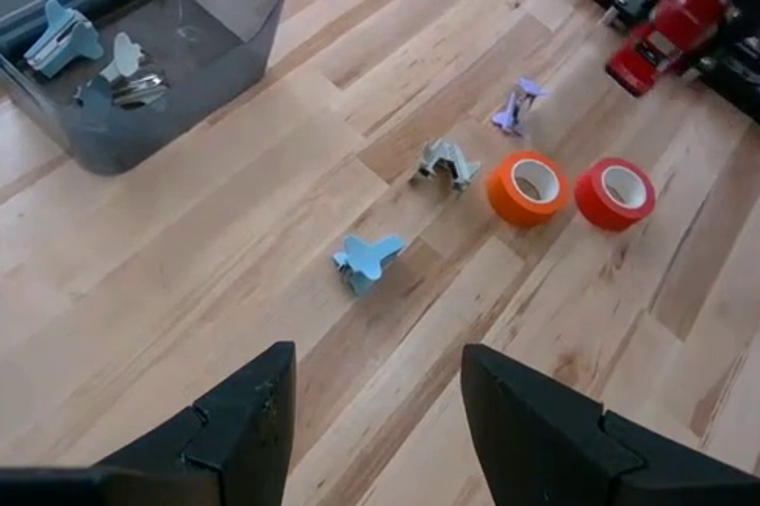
The move that takes the tool tip to the small purple stapler remover @ (518, 106), in its own frame, is 16.3 centimetres right, 5.1 centimetres up and 41.1 centimetres forward.
